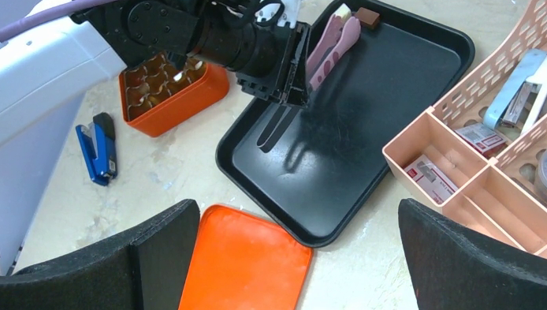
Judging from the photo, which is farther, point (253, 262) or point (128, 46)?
point (253, 262)

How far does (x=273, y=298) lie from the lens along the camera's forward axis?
0.44 meters

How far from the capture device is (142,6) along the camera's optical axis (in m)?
0.28

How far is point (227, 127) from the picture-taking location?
58.0 centimetres

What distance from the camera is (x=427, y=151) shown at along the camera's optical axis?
0.41 m

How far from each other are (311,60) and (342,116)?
0.292ft

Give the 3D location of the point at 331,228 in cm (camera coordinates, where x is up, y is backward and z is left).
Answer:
(-9.5, -43.7, -7.6)

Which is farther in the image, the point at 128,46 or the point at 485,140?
the point at 485,140

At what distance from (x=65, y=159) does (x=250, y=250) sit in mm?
503

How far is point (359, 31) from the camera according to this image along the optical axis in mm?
501

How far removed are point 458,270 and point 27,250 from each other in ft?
2.72

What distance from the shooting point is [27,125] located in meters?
0.28

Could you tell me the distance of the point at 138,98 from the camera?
64.5 centimetres

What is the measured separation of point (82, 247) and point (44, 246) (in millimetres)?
107

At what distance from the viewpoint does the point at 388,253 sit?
39.5 centimetres

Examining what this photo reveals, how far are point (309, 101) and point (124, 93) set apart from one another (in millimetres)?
351

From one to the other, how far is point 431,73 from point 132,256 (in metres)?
0.46

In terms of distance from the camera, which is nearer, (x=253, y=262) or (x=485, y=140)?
(x=485, y=140)

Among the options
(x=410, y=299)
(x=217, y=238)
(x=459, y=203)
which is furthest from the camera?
(x=217, y=238)

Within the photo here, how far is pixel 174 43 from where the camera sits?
307 millimetres

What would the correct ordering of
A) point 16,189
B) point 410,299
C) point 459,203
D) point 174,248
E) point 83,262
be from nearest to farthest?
point 83,262 < point 174,248 < point 459,203 < point 410,299 < point 16,189

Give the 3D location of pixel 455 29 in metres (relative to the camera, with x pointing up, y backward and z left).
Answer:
(0.162, -0.429, -0.235)

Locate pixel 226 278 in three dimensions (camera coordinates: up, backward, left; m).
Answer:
(-0.172, -0.478, 0.065)
